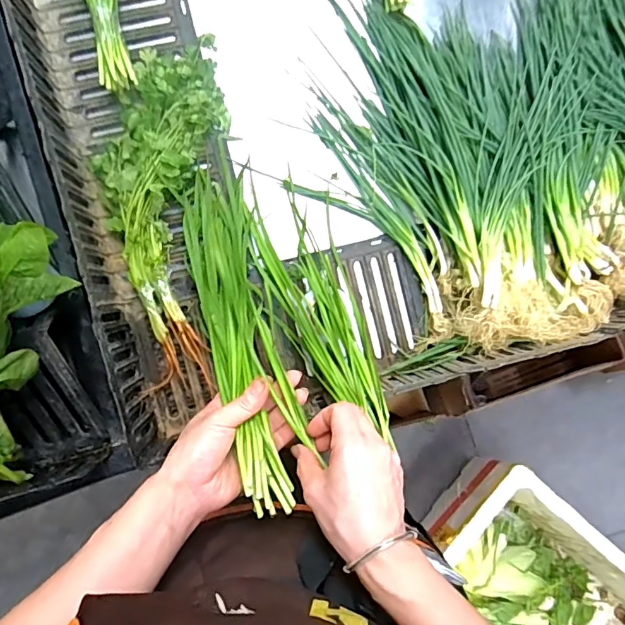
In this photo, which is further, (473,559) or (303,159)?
(473,559)

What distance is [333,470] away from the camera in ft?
1.20

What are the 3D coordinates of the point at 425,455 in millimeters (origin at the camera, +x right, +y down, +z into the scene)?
(318, 404, 1331)

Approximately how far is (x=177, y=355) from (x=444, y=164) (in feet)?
1.30

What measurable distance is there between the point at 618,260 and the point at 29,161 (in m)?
0.72

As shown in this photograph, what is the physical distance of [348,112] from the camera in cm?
60.4

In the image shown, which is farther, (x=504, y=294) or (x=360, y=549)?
(x=504, y=294)

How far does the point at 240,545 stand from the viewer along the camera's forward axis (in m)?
0.42

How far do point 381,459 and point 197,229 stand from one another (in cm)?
35.3

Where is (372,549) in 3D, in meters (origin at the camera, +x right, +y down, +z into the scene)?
(0.044, 0.172, 0.341)

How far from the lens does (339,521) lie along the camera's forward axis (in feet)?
1.15

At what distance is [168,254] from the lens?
58.1cm

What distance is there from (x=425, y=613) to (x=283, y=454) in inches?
6.70

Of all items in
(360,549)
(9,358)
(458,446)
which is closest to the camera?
(360,549)

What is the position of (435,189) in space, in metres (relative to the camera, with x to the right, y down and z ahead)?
(0.151, -0.152, 0.580)

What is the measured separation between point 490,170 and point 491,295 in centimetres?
15.1

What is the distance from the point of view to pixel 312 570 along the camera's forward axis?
37.7cm

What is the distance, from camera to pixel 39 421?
0.55 metres

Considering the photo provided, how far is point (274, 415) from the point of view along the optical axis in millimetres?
446

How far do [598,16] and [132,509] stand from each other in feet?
2.56

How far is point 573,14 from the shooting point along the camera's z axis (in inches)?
23.86

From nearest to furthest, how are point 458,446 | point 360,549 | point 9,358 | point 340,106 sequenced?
1. point 360,549
2. point 9,358
3. point 340,106
4. point 458,446

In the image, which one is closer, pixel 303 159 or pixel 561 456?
pixel 303 159
